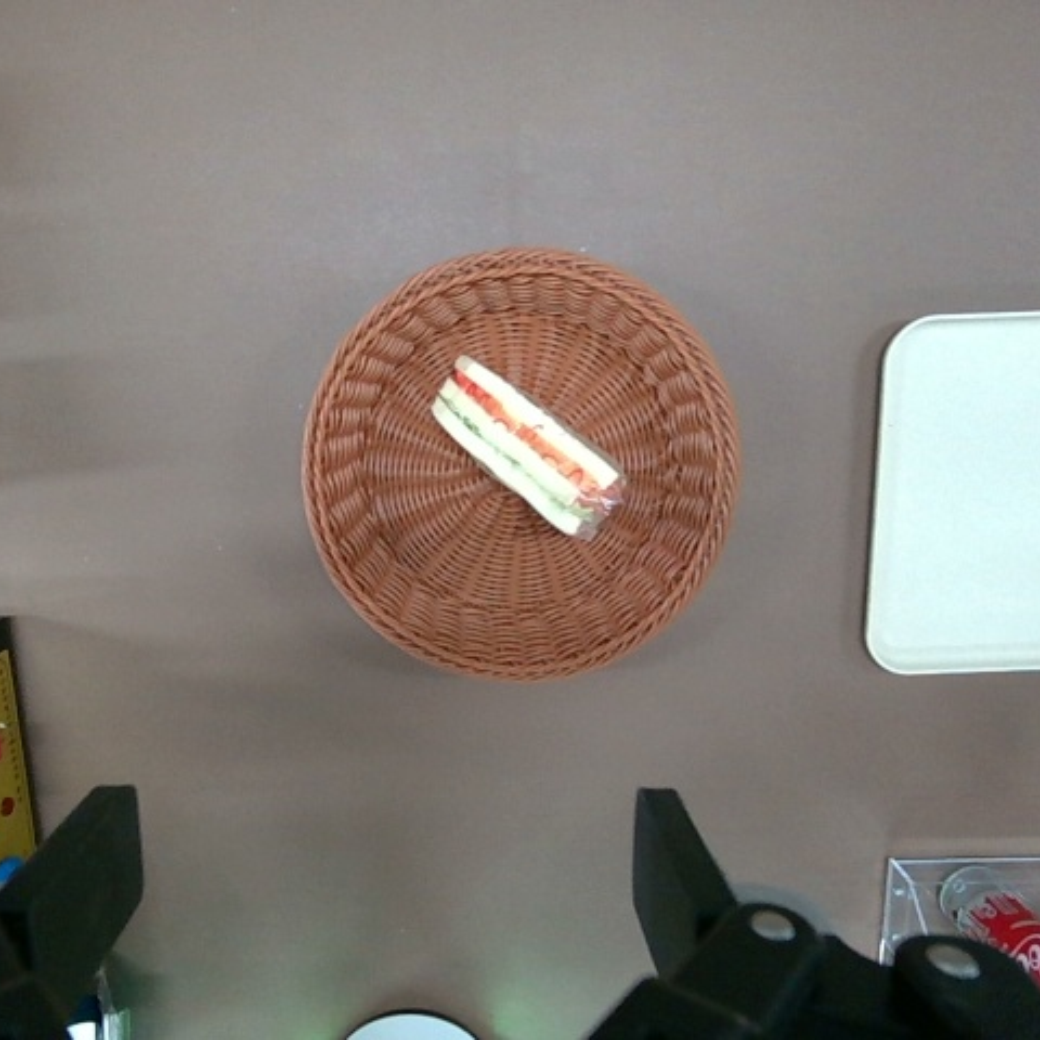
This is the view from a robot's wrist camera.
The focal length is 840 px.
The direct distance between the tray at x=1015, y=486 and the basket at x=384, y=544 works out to 18 in.
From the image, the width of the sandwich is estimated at 2 in.
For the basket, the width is 12 in.
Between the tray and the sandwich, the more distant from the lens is the tray.
